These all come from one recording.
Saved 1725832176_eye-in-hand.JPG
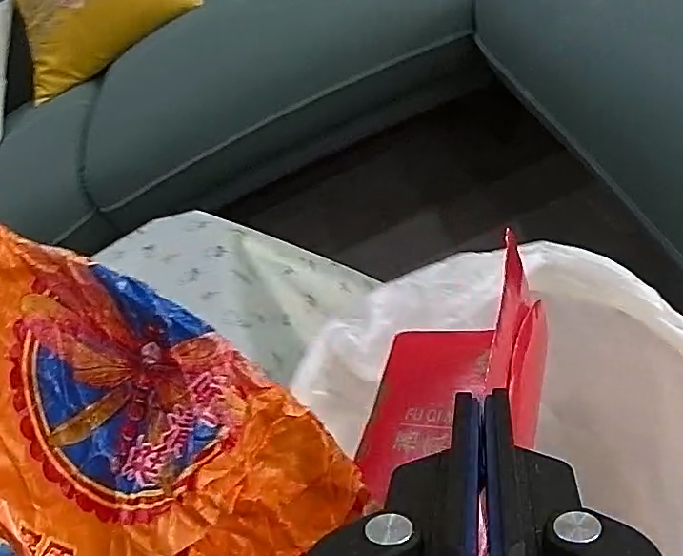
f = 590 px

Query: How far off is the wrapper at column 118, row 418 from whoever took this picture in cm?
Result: About 14.0cm.
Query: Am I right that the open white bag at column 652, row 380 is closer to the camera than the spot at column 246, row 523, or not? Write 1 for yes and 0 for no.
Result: 0
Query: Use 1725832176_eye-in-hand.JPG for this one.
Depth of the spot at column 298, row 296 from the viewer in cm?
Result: About 57.1cm.
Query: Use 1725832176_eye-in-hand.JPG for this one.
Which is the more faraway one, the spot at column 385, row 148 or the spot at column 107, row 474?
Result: The spot at column 385, row 148.
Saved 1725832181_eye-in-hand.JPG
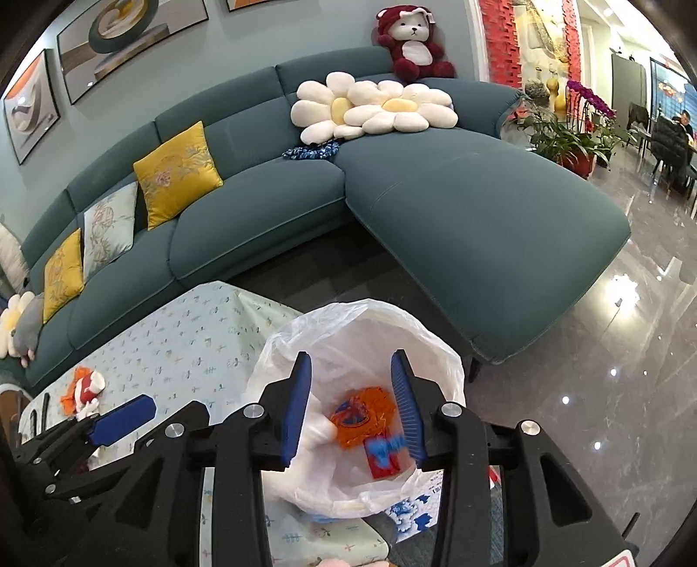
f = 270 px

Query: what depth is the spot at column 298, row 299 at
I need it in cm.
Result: About 105.3cm.
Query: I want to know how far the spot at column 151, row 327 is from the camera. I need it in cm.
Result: About 46.8cm.
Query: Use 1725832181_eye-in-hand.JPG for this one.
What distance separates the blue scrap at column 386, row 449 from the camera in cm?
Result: About 41.3cm.
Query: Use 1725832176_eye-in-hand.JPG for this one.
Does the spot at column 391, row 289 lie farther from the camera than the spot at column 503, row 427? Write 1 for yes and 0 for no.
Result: 1
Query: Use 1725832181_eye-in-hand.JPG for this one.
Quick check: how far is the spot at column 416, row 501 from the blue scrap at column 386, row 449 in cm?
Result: About 12.4cm.
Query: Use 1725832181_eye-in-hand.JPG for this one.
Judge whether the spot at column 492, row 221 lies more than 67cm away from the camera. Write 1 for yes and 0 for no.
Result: 0
